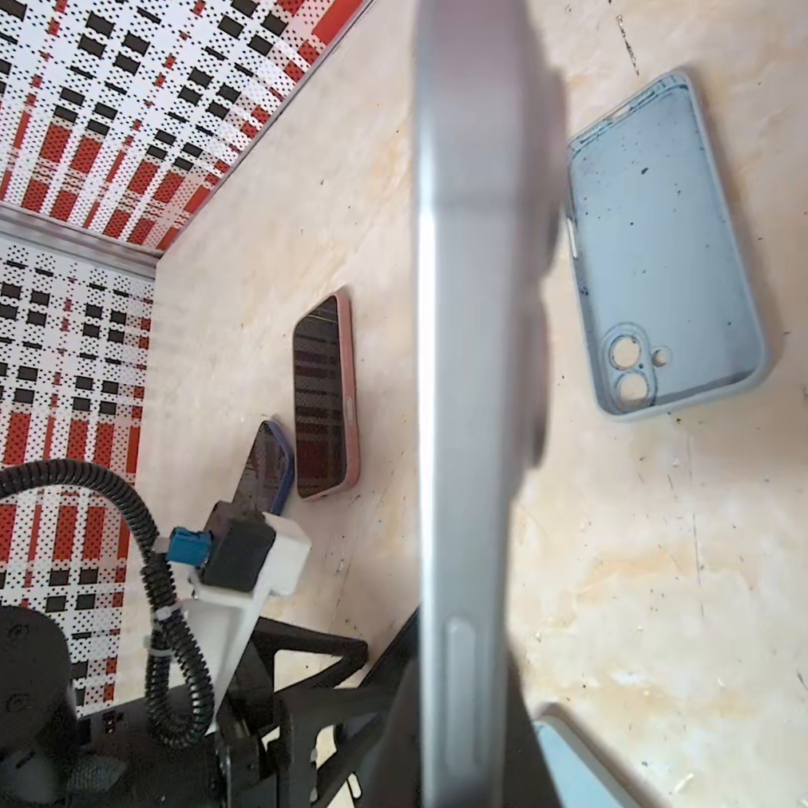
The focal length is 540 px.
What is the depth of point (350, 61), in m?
0.50
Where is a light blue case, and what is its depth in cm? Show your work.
Position in the image: (662, 254)
Edge pixels: (610, 113), (692, 404)
Size in the image = √((692 - 610)² + (404 - 113)²) = 302 px
Actual size ≈ 15.2 cm
Distance from the camera = focal length × actual size / size in the image = 540 × 15.2 / 302 = 27.2 cm
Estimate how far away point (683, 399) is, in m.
0.23
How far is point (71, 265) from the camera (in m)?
0.82
